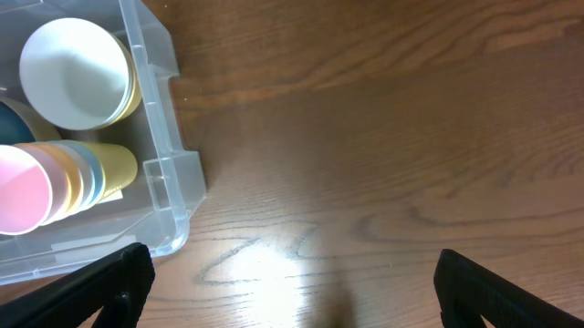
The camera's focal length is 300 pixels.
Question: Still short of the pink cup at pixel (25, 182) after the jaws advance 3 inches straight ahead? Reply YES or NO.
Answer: YES

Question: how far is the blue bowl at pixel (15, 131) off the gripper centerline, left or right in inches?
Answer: Left: 11.5 inches

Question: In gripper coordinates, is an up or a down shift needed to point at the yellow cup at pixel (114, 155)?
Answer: Down

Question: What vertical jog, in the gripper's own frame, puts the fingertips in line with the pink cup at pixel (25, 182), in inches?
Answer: Down: 1.7 inches

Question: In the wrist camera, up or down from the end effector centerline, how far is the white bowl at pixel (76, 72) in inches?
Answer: Up: 1.0 inches

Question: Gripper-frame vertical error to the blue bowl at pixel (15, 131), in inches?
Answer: Down: 1.1 inches

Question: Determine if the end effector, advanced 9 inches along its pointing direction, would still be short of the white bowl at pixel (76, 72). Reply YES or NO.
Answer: YES

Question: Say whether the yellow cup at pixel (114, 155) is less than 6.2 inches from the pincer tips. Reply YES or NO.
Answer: NO

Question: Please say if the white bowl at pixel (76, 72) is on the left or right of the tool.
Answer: Left

